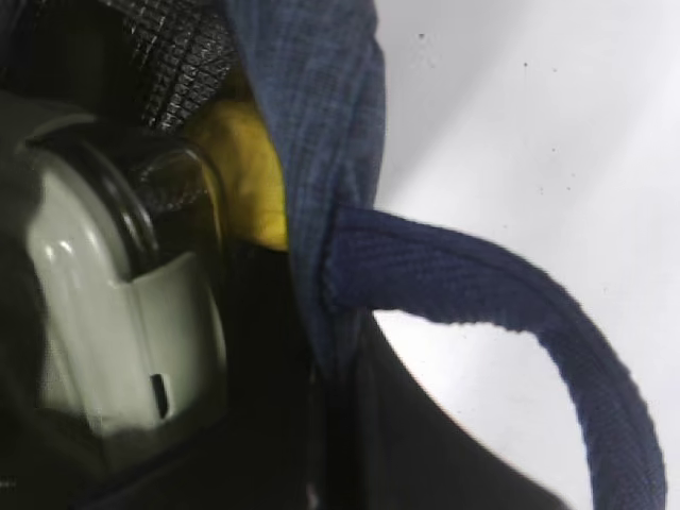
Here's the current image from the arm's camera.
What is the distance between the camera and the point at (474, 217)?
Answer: 10.2 inches
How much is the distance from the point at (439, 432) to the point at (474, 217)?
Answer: 7.7 inches
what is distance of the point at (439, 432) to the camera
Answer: 2.9 inches
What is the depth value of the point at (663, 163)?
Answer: 10.0 inches
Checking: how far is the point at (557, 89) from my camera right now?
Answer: 9.8 inches
